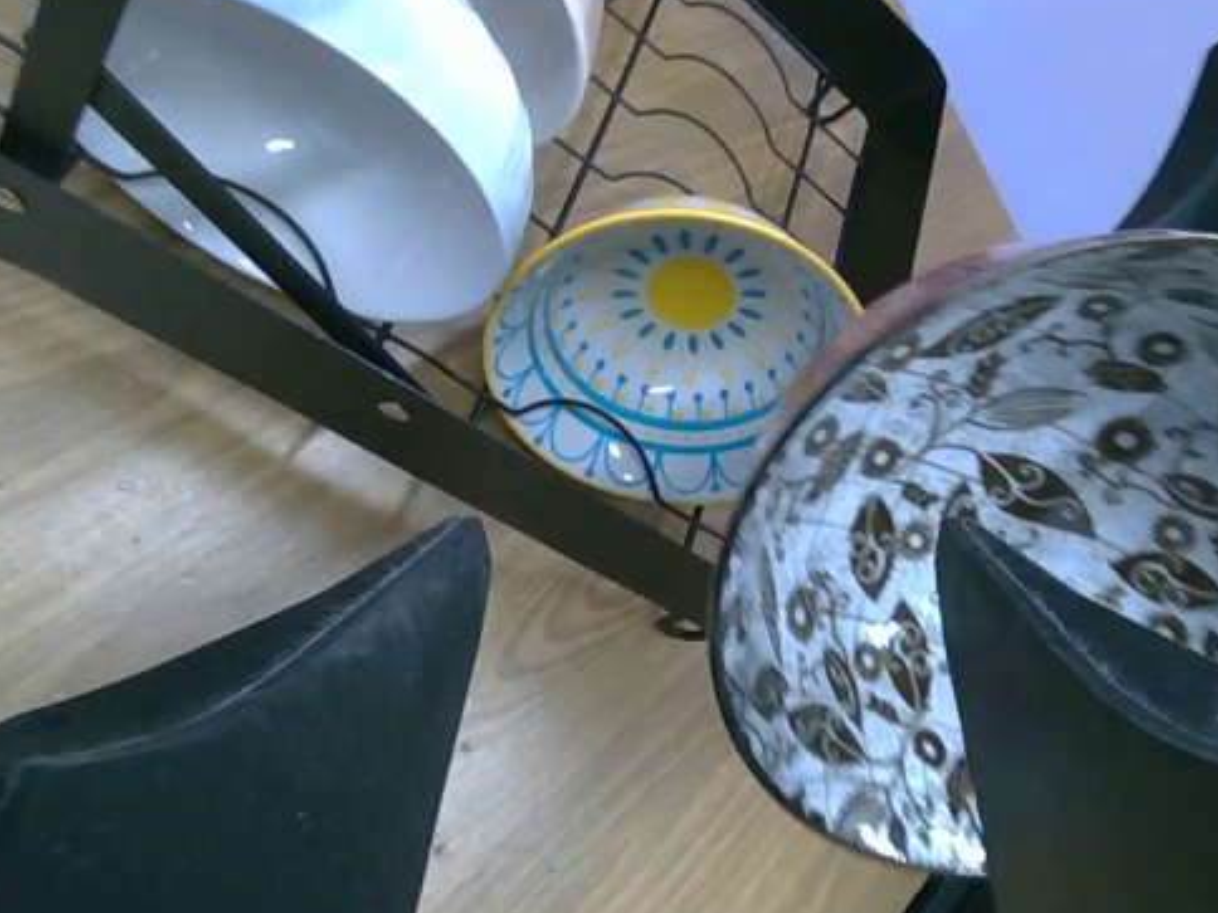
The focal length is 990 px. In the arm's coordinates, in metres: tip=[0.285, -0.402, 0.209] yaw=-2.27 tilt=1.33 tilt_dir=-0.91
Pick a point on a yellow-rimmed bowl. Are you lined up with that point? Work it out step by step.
Yellow-rimmed bowl: pixel (670, 320)
Where the gripper would land if it went straight down: (308, 670)
Error right in the image ≈ 0.089 m
Error up in the image ≈ 0.124 m
Image right, in the arm's axes = (cos(yaw), sin(yaw)) = (cos(-2.27), sin(-2.27)) = (-0.644, -0.765)
Image up, in the arm's axes = (-sin(yaw), cos(yaw)) = (0.765, -0.644)
Move = error right · image right + error up · image up = 0.089 · (-0.644, -0.765) + 0.124 · (0.765, -0.644) = (0.038, -0.148) m
Goal = tip + move = (0.285, -0.402) + (0.038, -0.148) = (0.323, -0.550) m
Length of the move = √(0.038² + (-0.148)²) = 0.153 m
Lined up (within 0.02 m)? 0.153 ≥ 0.02, so no
